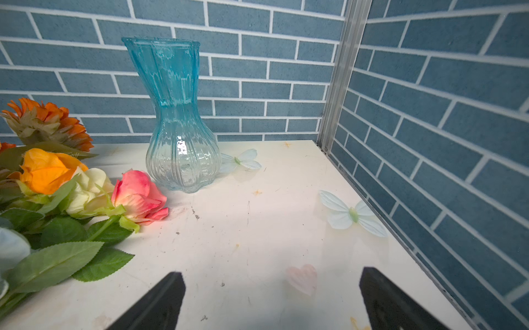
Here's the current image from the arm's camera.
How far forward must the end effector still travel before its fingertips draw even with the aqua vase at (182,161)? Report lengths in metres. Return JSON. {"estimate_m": 0.19}
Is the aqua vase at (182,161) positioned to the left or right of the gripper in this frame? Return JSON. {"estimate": "left"}
